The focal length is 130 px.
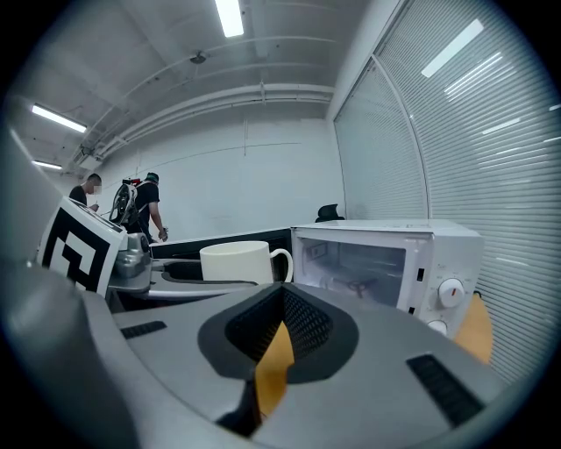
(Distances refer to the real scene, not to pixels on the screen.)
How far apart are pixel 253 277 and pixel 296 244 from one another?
0.956 feet

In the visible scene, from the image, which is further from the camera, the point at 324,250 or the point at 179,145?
the point at 179,145

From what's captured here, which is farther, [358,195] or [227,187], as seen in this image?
[227,187]

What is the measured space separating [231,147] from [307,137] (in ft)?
4.068

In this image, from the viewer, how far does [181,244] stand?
0.223m

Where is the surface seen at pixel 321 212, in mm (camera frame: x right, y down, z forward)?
(531, -133, 1764)

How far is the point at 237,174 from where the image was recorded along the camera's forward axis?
1.948m

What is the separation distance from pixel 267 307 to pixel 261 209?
6.253 feet

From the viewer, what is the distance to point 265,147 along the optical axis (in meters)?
1.930

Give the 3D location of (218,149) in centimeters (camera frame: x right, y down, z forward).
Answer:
(-107.1, -122.7, 194.1)

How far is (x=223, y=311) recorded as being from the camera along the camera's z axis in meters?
0.063

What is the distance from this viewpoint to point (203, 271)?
0.128 metres

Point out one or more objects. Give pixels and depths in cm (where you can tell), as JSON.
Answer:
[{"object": "cup", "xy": [237, 261], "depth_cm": 11.9}, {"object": "empty microwave", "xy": [386, 263]}]

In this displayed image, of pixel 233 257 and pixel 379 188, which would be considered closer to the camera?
pixel 233 257

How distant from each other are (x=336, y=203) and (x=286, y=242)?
1699 millimetres

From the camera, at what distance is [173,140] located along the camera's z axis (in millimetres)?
1945

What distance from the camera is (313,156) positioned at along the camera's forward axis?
6.205 ft

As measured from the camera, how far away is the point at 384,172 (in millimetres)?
917
